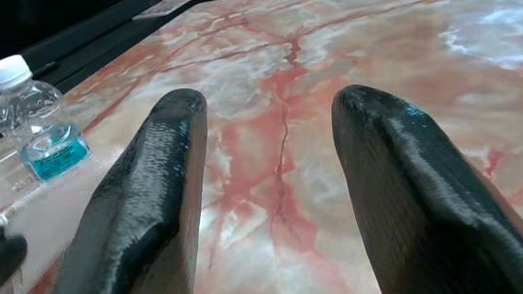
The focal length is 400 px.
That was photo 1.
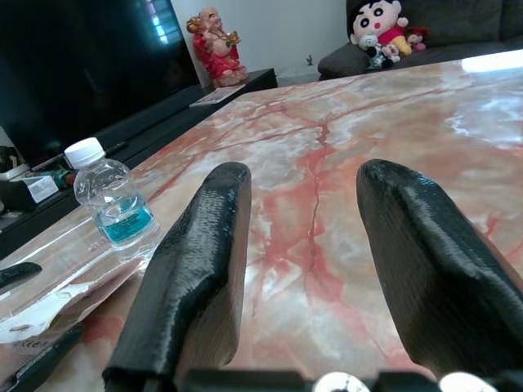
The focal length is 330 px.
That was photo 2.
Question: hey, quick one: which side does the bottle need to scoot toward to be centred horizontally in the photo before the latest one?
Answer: Right.

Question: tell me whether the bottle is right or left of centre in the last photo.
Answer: Left.

